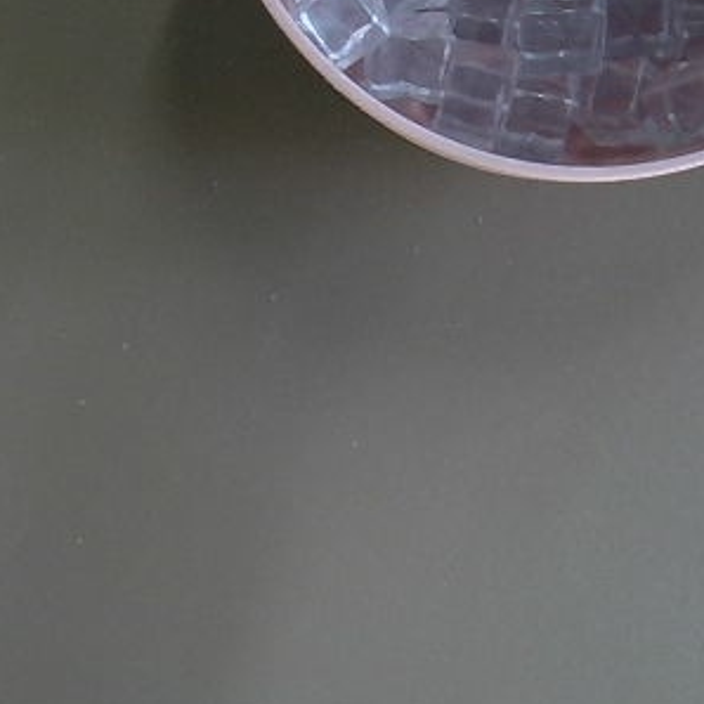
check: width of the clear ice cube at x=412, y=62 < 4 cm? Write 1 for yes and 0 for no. 1
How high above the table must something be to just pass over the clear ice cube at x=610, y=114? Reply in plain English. Its top is 6.3 cm up.
